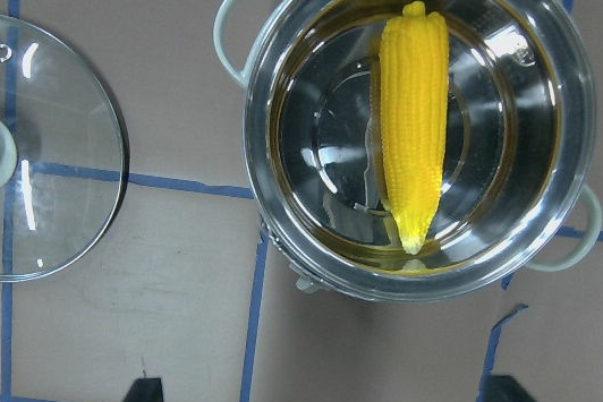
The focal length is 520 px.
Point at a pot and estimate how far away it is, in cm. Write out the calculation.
Location: (287, 247)
Opposite edges: (244, 146), (592, 146)
Apparent size = 592 - 244 = 348 px
Real size ≈ 23.1 cm
Depth = focal length * real size / apparent size = 520 * 23.1 / 348 = 34.5 cm
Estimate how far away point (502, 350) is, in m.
0.50
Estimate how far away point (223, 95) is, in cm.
46.8
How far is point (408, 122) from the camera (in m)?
0.39
